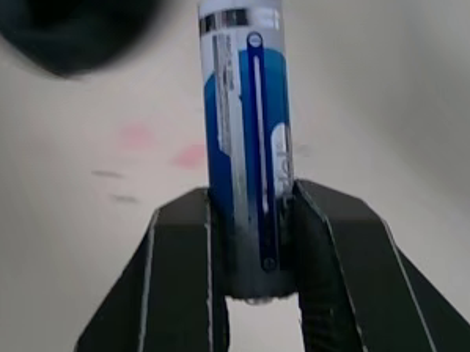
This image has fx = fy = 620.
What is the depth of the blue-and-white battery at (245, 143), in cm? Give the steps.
Actual span ≈ 1.2 cm
Edges: (208, 146), (289, 140)
Apparent span = √((289 - 208)² + (146 - 140)²) = 81 px
Distance = focal length · actual span / apparent span = 620 · 1.2 / 81 = 9.2 cm
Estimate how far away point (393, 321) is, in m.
0.064
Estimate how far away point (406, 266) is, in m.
0.073
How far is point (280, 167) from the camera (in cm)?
9.1
